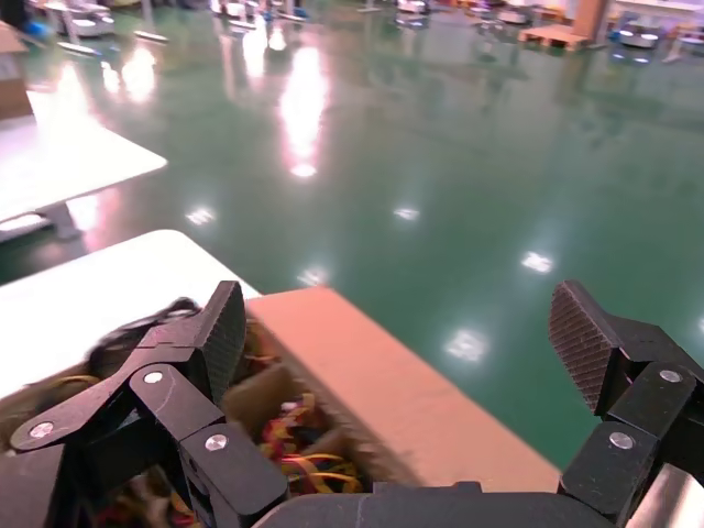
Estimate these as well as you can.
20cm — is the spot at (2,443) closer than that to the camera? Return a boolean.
False
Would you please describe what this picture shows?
An open black gripper is seen above a cardboard box of colourful wires beside white tables, in a large room with a shiny green floor.
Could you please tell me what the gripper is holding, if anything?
Nothing, it is empty.
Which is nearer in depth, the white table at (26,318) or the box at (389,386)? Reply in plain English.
Of the two, the white table at (26,318) and the box at (389,386), the one nearest the camera is the box.
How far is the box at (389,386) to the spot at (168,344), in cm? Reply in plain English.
As the crow flies, the box at (389,386) to the spot at (168,344) is 37.8cm.
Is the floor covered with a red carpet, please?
No, the floor is smooth, shiny and green.
